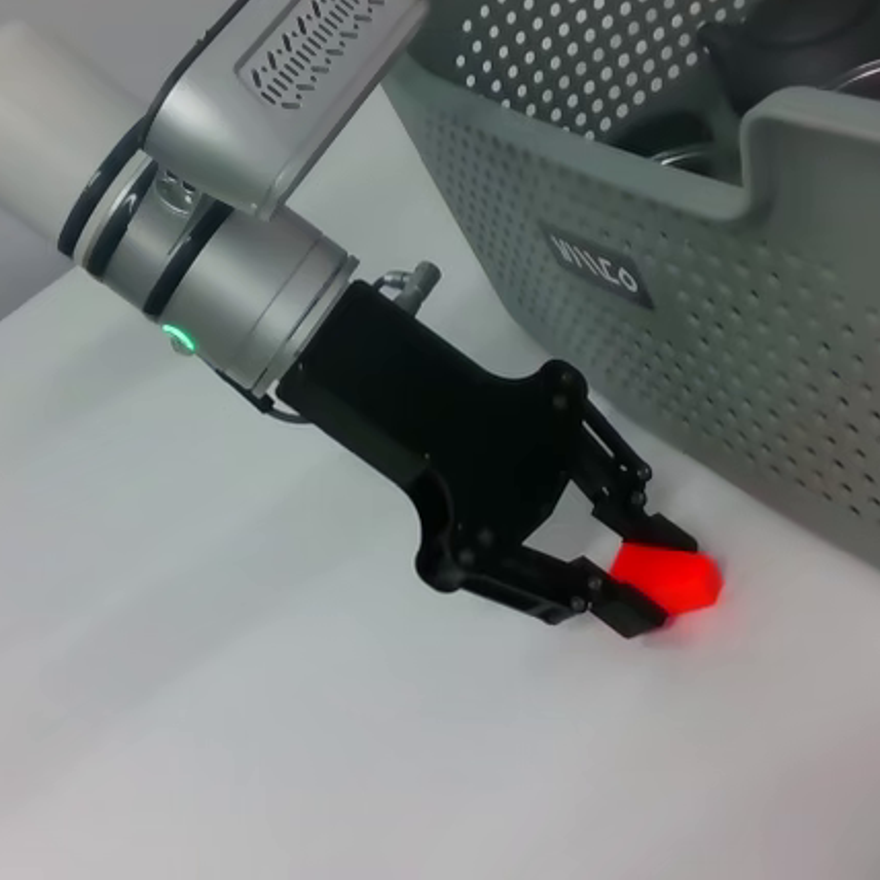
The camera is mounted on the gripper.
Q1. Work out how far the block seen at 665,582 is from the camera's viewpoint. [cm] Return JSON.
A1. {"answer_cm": 41.1}

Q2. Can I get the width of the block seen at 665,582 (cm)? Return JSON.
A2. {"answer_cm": 2.0}

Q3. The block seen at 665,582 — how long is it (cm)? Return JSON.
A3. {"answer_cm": 3.5}

